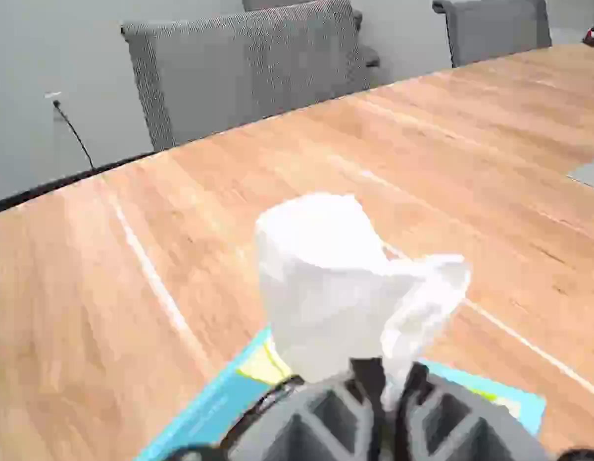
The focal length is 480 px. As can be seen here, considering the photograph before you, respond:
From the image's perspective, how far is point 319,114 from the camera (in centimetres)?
84.3

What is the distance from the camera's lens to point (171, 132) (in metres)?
0.888

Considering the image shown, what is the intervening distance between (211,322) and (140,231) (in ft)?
0.646

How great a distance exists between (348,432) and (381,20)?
247.2 centimetres

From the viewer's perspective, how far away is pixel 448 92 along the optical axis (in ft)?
2.928

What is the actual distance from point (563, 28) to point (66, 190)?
154.3 cm

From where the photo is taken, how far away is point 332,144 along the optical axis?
71.4 centimetres

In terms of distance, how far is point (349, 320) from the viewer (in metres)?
0.119

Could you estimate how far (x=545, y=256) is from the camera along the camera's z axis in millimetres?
415

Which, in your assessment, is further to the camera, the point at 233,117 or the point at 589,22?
the point at 589,22

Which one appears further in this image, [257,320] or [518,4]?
[518,4]

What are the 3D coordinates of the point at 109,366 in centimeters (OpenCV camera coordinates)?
(-14.6, 10.3, 38.2)

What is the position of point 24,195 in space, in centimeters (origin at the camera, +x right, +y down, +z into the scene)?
(-131.4, -16.9, 238.0)

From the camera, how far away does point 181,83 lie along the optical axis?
2.873 feet

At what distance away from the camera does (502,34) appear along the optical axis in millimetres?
1191

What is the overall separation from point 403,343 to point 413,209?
0.420 m

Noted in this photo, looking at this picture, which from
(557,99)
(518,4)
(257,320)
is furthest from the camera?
(518,4)

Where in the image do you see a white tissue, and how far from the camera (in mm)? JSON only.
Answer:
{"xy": [336, 280], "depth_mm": 116}
